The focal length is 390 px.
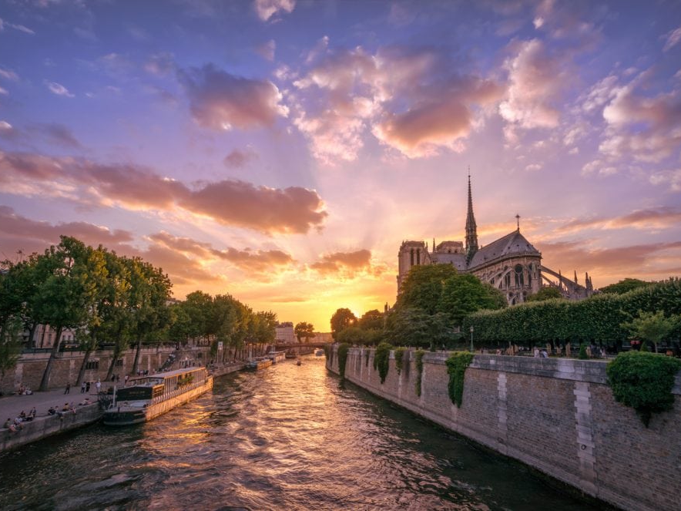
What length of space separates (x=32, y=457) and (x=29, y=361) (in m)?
21.9

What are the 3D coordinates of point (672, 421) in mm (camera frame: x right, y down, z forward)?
(12343, 6177, 14994)

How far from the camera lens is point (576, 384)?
19103mm

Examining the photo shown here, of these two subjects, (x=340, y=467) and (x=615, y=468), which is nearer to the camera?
(x=615, y=468)

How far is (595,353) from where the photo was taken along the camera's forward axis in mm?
33512

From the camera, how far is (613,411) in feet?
56.1

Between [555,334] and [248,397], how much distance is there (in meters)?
34.8

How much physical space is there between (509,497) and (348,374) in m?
56.3

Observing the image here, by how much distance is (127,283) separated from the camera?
162 ft

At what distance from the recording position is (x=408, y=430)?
102ft

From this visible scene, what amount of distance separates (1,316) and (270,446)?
1440 inches

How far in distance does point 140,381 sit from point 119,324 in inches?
453

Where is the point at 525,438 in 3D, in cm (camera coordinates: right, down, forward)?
(1020, 1016, 2196)

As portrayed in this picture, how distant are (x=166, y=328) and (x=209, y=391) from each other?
13.3 m

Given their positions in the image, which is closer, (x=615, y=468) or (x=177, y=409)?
(x=615, y=468)

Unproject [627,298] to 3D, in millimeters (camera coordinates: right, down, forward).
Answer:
(21361, 3234, 29902)

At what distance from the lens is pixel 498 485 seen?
19712 millimetres

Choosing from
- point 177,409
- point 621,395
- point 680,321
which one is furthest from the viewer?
point 177,409

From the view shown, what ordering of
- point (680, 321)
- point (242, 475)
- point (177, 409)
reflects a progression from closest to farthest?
point (242, 475), point (680, 321), point (177, 409)

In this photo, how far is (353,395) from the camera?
51544 mm

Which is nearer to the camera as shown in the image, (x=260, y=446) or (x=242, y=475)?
(x=242, y=475)

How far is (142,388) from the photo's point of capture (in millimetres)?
33952

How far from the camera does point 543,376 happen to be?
21222mm
